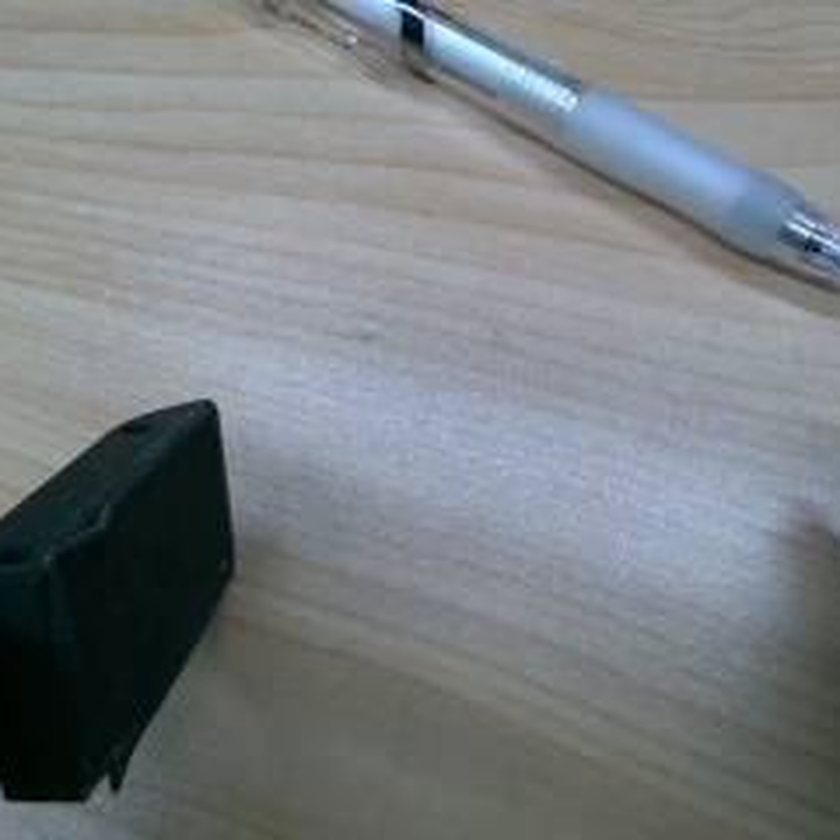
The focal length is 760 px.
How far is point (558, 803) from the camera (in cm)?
8.8
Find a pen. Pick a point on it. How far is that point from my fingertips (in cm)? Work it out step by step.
Where the fingertips would meet: at (541, 463), depth: about 11.2 cm
Pen: at (712, 190), depth: about 11.8 cm
Forward = object depth - fingertip depth = 11.8 - 11.2 = 0.6 cm
Right of the fingertips: about 2.7 cm
Down from the fingertips: about -4.2 cm
Distance = sqrt(forward^2 + right^2 + down^2) = sqrt(0.6^2 + 2.7^2 + (-4.2)^2) = 5.0 cm
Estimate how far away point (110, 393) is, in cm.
11.2
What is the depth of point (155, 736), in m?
0.091
